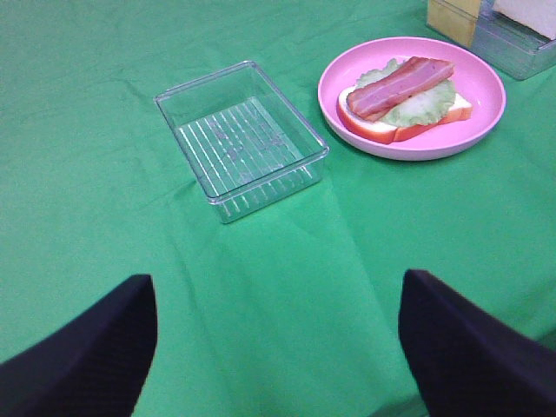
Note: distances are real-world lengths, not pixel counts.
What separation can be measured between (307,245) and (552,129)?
312mm

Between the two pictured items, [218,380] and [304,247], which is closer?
[218,380]

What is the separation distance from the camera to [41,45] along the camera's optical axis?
0.707 m

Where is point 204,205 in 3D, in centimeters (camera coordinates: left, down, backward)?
(7.7, 1.7, -46.0)

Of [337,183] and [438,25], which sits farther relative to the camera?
[438,25]

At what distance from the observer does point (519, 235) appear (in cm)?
40.4

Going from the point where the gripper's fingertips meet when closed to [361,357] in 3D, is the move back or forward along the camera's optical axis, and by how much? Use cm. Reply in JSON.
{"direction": "forward", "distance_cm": 22.5}

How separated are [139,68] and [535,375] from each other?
656mm

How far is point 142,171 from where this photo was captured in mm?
502

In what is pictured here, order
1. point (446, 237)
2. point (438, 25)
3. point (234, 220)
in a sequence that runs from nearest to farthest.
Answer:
point (446, 237)
point (234, 220)
point (438, 25)

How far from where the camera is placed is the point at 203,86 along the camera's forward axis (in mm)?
532

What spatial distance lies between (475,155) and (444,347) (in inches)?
16.64

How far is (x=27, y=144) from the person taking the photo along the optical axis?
0.551m

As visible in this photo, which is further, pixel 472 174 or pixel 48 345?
pixel 472 174

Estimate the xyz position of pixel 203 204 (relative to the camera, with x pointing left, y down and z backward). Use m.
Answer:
(0.078, 0.016, -0.461)

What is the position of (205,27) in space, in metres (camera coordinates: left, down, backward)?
(0.115, -0.263, -0.699)

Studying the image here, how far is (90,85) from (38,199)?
0.209 m

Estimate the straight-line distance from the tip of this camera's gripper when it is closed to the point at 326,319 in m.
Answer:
0.263

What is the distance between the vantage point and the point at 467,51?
1.764ft

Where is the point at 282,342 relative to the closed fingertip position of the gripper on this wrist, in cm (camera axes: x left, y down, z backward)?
(-0.5, 9.6, -23.8)

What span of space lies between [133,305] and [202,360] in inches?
11.00

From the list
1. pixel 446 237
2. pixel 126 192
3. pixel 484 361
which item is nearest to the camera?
pixel 484 361

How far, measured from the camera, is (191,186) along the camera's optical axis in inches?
18.90

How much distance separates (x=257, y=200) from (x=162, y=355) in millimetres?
168

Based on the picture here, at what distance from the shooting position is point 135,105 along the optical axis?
0.583 meters

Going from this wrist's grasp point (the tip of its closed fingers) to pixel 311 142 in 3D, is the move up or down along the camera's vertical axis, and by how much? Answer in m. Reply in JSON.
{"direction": "up", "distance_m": 0.081}

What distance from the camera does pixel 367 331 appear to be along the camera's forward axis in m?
0.359
